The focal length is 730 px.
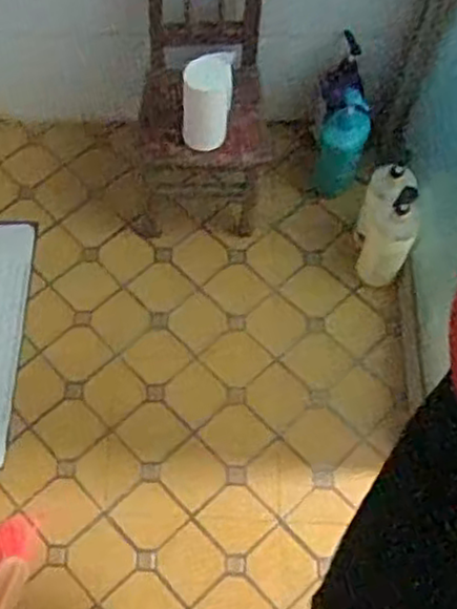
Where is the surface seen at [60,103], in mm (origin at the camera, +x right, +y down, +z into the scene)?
(-377, -447, 1629)

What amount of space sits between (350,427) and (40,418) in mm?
575

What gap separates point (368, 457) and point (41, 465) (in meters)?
0.59

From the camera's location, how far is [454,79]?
131.4 cm

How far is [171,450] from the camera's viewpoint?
133.2 centimetres

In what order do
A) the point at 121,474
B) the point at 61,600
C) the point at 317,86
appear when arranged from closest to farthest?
the point at 61,600 < the point at 121,474 < the point at 317,86

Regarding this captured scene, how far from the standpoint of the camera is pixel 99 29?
60.00 inches

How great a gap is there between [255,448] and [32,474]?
41.1cm

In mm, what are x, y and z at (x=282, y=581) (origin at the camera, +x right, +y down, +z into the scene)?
(89, 468, 1234)

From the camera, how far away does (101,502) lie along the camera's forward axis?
1276mm

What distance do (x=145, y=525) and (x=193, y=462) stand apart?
143 mm

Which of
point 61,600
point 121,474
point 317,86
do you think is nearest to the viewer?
point 61,600

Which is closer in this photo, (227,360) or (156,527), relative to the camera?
(156,527)

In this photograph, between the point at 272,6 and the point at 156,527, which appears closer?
the point at 156,527

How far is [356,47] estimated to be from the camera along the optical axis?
147.4 centimetres

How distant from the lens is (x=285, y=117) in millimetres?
1582

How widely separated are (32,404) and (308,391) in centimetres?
52.4

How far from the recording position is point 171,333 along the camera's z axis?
1456 mm

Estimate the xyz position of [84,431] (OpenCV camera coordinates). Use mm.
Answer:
(-270, 239, 1347)

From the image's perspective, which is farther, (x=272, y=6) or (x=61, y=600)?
(x=272, y=6)

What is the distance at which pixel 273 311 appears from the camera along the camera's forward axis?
1479mm

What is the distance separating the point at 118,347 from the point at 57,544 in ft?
1.30

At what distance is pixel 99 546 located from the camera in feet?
4.06
